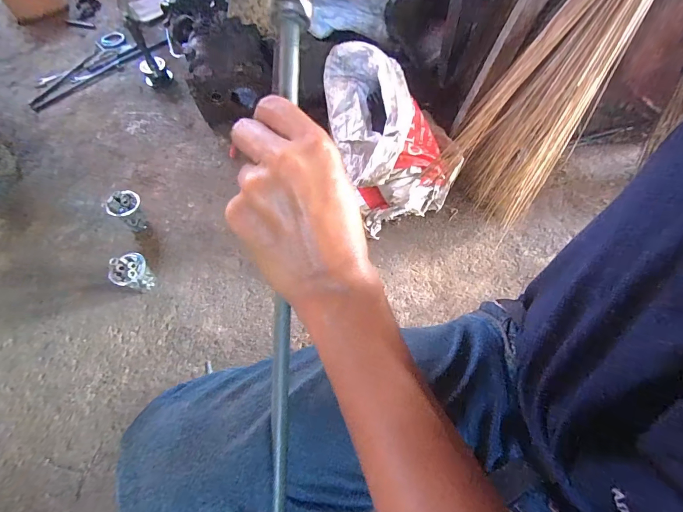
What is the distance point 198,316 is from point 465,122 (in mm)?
773

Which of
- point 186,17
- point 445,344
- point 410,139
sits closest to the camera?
point 445,344

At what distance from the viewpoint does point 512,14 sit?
0.740 metres

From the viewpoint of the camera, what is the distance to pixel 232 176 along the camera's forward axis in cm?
96.8

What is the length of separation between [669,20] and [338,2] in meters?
0.834

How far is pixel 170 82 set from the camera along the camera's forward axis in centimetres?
119.4

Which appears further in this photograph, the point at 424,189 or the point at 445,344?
the point at 424,189

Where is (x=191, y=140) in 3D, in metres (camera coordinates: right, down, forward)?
(-0.444, -0.344, 1.060)

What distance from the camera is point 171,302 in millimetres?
817

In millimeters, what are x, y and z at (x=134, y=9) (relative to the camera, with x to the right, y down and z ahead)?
(-818, -977, 1410)

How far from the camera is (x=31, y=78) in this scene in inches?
48.21

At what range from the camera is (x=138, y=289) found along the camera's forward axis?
2.685ft

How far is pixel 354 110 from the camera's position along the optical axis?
82.0 centimetres

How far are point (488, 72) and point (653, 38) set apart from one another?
1.678ft

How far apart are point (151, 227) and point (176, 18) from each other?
2.566 ft

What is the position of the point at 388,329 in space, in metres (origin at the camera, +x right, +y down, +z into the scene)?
(0.027, 0.043, 0.208)

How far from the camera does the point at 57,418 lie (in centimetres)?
71.3

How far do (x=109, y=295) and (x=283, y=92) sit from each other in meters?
0.815

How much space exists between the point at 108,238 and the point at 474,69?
1.112m

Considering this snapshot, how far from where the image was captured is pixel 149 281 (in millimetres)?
801

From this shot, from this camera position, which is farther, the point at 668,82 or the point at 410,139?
the point at 668,82

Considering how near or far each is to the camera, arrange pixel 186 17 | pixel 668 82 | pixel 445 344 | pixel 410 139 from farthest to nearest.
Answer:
pixel 186 17 > pixel 668 82 > pixel 410 139 > pixel 445 344

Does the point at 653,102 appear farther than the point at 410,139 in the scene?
Yes
